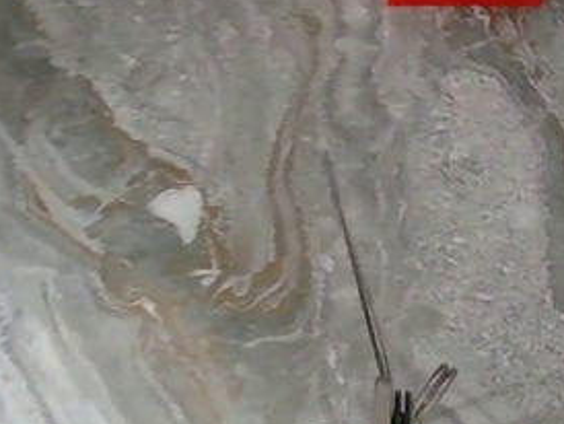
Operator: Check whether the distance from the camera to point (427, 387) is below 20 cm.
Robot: no
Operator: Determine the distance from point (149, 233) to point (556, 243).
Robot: 14.9 cm
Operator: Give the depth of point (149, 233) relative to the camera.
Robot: 29.8 cm
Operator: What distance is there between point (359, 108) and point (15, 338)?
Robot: 14.9 cm
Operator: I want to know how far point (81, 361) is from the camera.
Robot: 28.4 cm
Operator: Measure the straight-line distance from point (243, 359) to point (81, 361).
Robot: 5.6 cm
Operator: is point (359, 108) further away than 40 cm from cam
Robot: no
